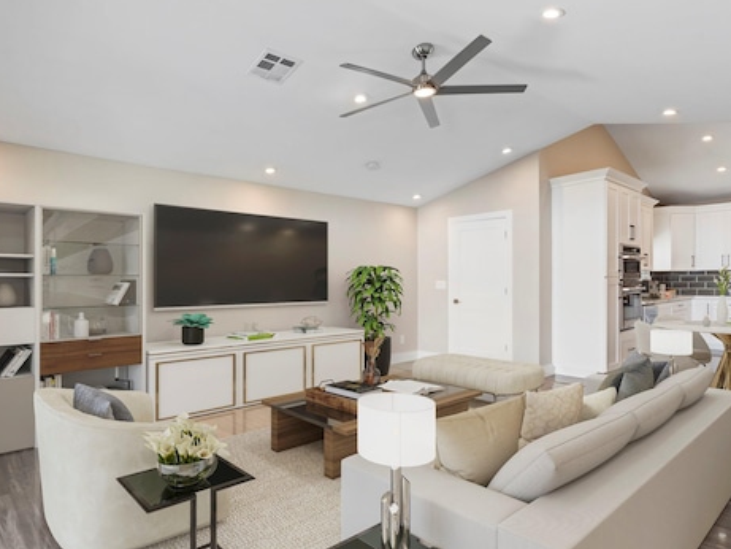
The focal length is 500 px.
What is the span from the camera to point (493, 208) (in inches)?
269

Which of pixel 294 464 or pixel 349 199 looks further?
pixel 349 199

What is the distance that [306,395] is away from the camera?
3.69 m

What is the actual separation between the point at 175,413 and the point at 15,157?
8.27 feet

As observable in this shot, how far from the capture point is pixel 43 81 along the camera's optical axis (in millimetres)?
3304

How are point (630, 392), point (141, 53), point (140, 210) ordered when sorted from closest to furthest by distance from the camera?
point (630, 392) < point (141, 53) < point (140, 210)

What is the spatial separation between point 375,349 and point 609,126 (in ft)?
18.1

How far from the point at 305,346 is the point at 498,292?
9.43 ft

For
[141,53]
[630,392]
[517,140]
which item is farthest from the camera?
[517,140]

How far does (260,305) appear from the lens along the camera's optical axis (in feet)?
18.4

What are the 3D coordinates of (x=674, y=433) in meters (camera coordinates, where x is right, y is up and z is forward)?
(1.35, -0.70, 2.23)

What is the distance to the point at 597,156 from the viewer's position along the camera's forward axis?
7313mm

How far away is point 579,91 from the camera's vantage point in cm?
447

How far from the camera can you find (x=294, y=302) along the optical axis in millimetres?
5938

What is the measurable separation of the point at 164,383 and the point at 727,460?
3.96 meters

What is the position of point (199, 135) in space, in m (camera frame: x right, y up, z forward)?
(-1.51, 1.25, 4.43)

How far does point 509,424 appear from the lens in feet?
6.37

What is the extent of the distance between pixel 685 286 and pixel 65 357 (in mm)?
9489

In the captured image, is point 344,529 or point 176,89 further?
point 176,89

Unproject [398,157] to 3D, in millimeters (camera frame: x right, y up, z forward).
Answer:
(369, 1329, 5766)

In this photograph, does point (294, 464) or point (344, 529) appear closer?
point (344, 529)

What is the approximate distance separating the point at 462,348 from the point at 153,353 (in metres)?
4.35

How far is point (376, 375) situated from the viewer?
3915 millimetres
